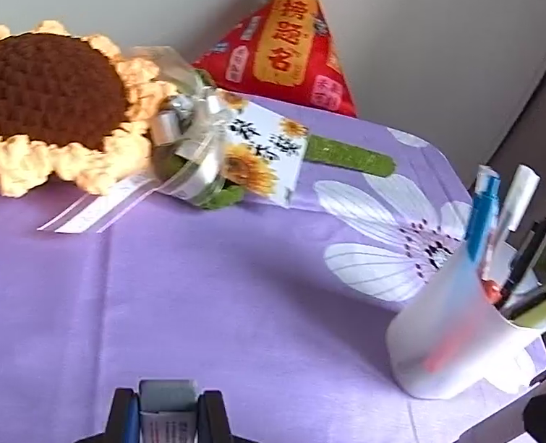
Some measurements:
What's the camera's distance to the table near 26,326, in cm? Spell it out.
Twenty-one centimetres.

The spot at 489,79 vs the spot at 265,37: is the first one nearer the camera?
Nope.

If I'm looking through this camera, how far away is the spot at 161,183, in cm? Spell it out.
Thirty centimetres.

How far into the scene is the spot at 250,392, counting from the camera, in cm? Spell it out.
Twenty-three centimetres.

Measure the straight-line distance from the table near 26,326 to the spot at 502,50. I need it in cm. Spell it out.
Eighty-five centimetres.

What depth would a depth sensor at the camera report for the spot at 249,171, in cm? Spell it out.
Thirty-three centimetres.

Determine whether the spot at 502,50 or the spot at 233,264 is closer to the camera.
The spot at 233,264.

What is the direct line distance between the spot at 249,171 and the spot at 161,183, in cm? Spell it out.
Seven centimetres.

